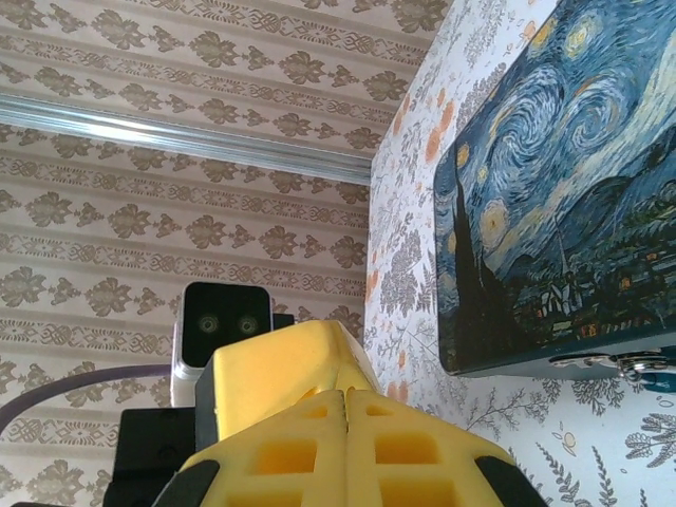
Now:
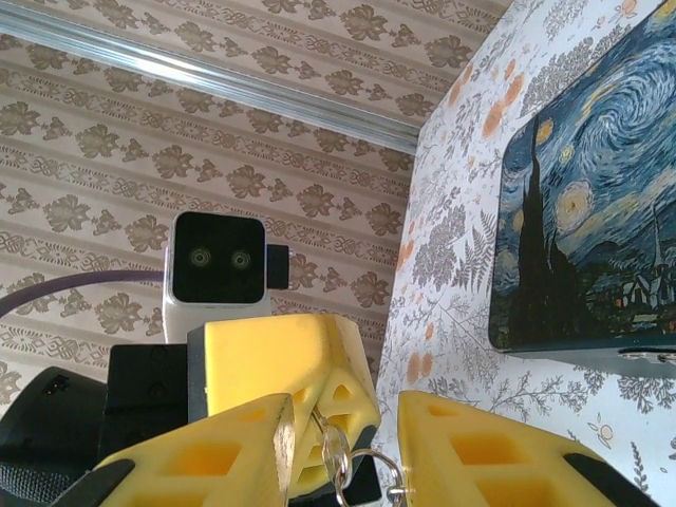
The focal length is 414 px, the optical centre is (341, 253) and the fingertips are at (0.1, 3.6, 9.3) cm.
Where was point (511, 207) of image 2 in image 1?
[445, 230]
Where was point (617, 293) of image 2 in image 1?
[537, 304]
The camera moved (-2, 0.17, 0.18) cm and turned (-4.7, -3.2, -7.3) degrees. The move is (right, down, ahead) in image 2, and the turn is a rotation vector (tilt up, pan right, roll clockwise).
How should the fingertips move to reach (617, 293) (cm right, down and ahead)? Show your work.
Match in image 1: (537, 304)
Lens distortion: small
With the camera's turn undone = (537, 304) rotated by (4.7, 3.2, 7.3) degrees = (558, 297)
Disparity in x = 558 − 617 = -59 px
Pixels from centre = 558 − 341 = 217 px
Depth = (focal length × move right − pixels from centre × move ahead) ÷ disparity = (414 × (-2) − 217 × 0.18) ÷ (-59) = (-828 − 39.06) ÷ (-59) = -867.06 ÷ (-59) = 14.7 cm
Right of the camera = (x − centre x) × depth ÷ focal length = (617 − 341) × 14.7 ÷ 414 = 9.8 cm
Down from the camera = (y − centre y) × depth ÷ focal length = (293 − 253) × 14.7 ÷ 414 = 1.4 cm
Offset = (right, down, depth) − fingertips = (9.8, 1.4, 14.7) − (0.1, 3.6, 9.3) = (9.7, -2.2, 5.4) cm
Between the fingers? no
